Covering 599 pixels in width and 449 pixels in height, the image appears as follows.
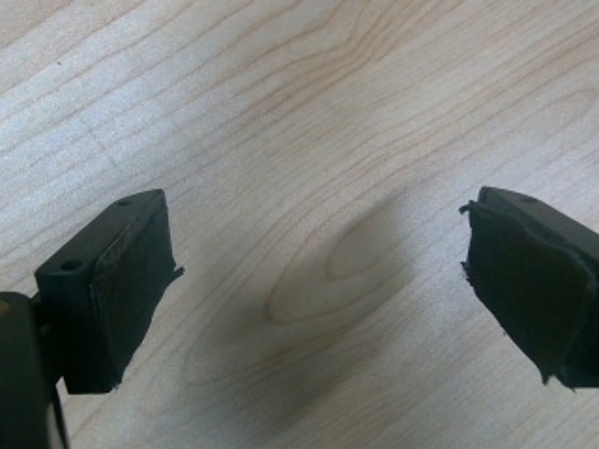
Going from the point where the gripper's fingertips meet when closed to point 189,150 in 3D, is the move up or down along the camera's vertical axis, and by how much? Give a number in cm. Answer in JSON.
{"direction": "up", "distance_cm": 1.7}

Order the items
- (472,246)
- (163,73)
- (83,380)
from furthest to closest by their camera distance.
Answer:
(163,73)
(472,246)
(83,380)

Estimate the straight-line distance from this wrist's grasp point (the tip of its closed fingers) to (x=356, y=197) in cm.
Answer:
2.1

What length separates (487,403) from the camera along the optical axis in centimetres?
12.2

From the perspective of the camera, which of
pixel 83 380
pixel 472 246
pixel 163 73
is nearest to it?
pixel 83 380

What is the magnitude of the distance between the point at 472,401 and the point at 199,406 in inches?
3.19

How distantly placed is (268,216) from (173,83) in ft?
0.161

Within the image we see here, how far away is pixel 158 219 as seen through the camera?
0.091 metres

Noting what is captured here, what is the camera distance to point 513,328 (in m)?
0.086

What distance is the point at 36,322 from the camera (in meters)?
0.065

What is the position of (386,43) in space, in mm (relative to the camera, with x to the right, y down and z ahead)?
(27, -56, 127)

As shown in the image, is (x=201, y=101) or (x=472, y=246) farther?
(x=201, y=101)

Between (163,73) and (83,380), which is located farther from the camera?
(163,73)

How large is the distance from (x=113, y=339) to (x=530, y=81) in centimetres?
13.9

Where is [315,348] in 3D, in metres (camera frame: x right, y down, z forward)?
(0.005, 0.037, 0.119)

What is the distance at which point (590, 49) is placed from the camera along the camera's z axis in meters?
0.132

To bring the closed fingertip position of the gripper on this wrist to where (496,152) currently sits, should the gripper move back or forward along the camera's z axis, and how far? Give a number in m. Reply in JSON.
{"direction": "forward", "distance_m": 0.020}

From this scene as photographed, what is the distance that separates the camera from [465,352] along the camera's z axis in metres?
0.123

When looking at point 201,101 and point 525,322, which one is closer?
point 525,322

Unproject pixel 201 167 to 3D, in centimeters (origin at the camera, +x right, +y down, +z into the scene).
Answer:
(-2.9, -1.7, 12.0)

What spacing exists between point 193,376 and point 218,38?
3.98 inches

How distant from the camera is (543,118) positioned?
12.9cm

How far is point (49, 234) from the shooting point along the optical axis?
11.6 cm

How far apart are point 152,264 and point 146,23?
0.259ft

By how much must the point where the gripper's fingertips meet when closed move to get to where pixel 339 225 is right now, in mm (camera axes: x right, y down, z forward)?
(9, 5, 15)

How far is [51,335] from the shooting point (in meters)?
0.066

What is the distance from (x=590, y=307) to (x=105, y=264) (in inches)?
3.17
